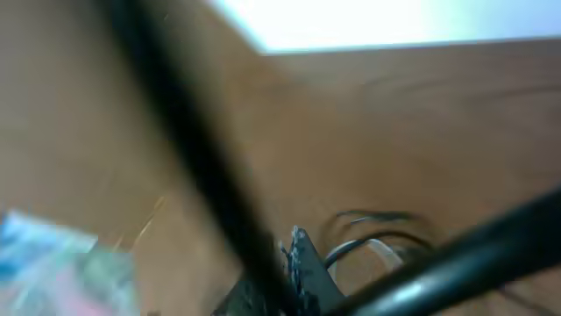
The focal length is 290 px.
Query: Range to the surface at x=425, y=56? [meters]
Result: 0.464 meters
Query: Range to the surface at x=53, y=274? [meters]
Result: 0.852 meters
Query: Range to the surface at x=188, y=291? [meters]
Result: 0.596 meters
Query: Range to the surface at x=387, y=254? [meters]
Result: 0.350 meters
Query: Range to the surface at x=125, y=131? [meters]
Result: 0.835 meters
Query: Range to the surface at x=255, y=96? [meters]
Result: 0.844 meters
